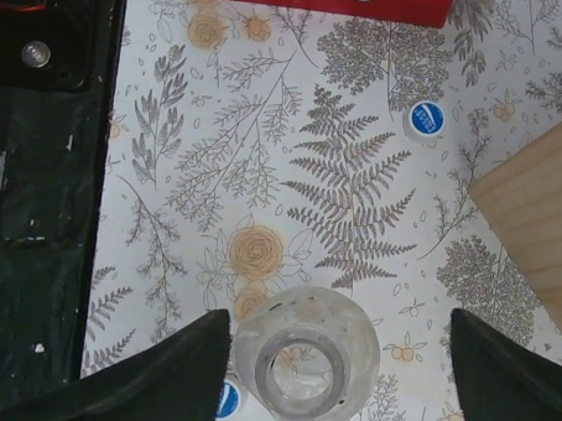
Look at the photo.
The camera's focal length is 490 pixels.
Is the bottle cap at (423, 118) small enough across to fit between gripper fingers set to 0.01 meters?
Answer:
No.
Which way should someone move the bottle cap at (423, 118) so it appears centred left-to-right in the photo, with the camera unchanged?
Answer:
Left.
